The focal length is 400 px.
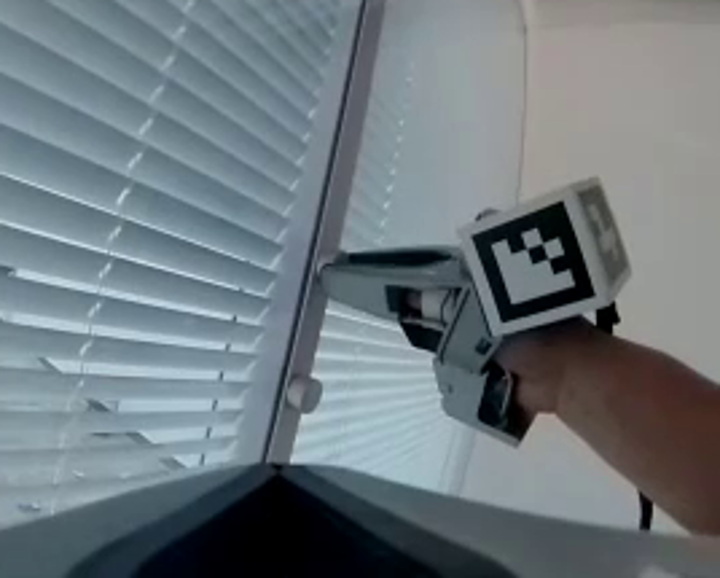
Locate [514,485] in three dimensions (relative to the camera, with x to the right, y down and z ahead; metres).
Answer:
(0.504, 0.619, 1.241)

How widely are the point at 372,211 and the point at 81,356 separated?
1.153 ft

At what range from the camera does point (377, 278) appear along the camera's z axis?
281 millimetres

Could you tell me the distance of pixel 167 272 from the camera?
0.24 m

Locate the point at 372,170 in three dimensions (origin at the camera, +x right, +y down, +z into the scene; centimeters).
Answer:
(1.6, -13.6, 46.0)

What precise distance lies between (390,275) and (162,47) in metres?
0.21

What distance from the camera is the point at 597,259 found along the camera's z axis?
202mm

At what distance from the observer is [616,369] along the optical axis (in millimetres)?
231

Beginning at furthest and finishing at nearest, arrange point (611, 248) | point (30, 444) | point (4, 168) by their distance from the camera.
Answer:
point (611, 248) → point (30, 444) → point (4, 168)

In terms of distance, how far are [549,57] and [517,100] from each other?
49.2cm

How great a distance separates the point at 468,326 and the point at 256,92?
0.734 feet

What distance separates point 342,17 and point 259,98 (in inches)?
6.28

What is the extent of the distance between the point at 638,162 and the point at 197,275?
1.68 m

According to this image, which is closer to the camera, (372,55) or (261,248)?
(261,248)

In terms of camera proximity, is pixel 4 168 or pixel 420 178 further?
pixel 420 178

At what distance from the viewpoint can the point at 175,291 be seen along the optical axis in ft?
0.80

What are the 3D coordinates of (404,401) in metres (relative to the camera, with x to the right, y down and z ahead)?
(0.075, 0.184, 0.665)

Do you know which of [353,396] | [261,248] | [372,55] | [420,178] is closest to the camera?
[261,248]

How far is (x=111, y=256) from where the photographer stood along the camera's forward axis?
20.0 centimetres

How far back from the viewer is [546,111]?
1495mm

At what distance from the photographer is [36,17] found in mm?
134

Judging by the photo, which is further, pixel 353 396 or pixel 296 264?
pixel 353 396

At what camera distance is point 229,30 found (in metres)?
0.24
